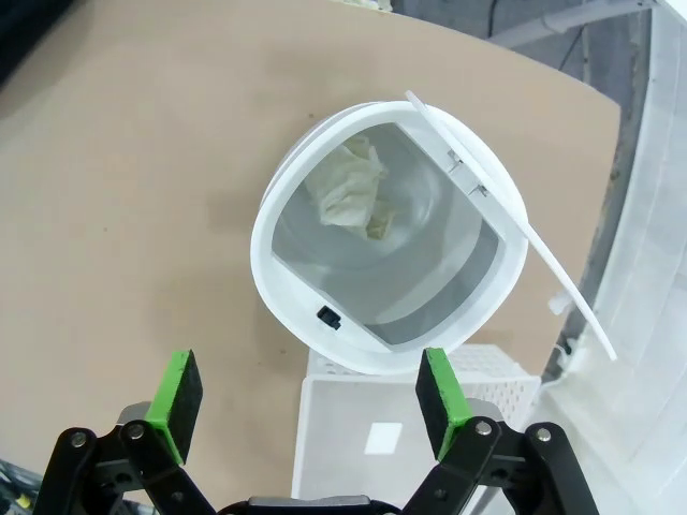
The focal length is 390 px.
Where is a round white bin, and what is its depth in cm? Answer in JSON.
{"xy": [368, 303], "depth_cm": 28.5}
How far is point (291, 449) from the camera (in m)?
0.403
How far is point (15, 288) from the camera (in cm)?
29.6
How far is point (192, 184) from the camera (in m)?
0.290
